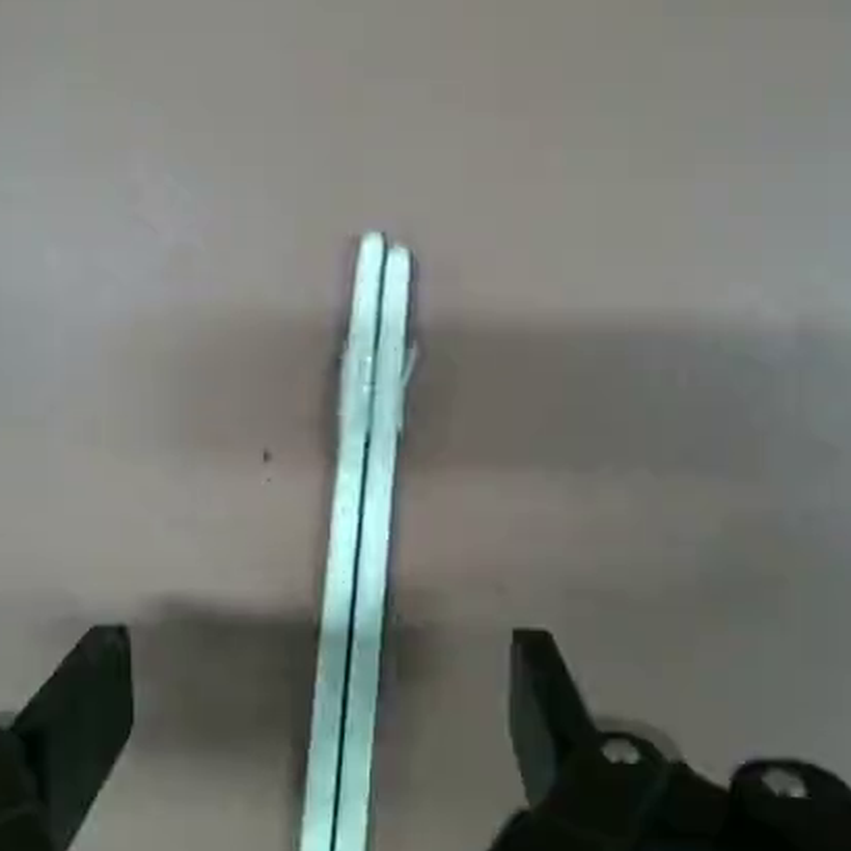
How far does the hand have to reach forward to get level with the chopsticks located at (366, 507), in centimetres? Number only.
1.6
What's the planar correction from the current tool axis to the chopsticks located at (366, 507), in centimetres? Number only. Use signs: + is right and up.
[0.8, 2.5]
